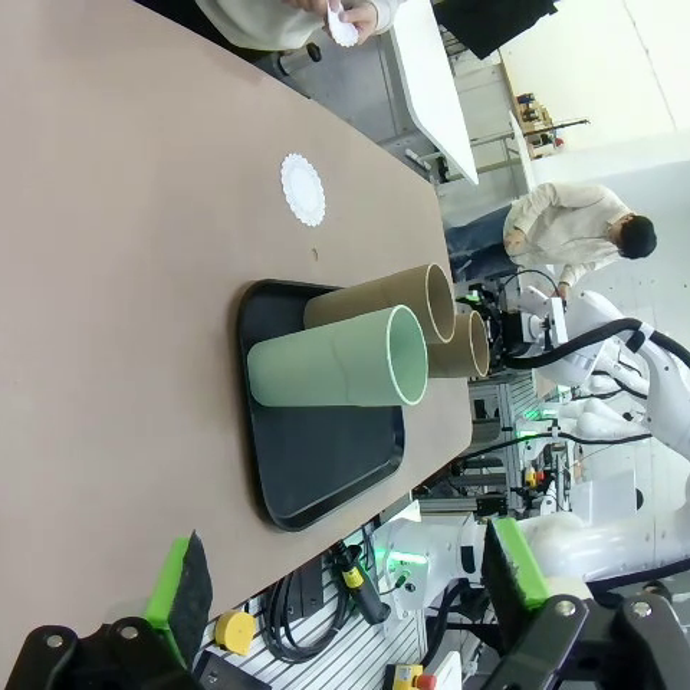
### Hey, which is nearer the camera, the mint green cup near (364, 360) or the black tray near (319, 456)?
The mint green cup.

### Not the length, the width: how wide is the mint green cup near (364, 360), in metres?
0.073m.

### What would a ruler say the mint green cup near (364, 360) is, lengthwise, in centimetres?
17.0cm.

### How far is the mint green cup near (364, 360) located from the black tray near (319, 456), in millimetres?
210mm.

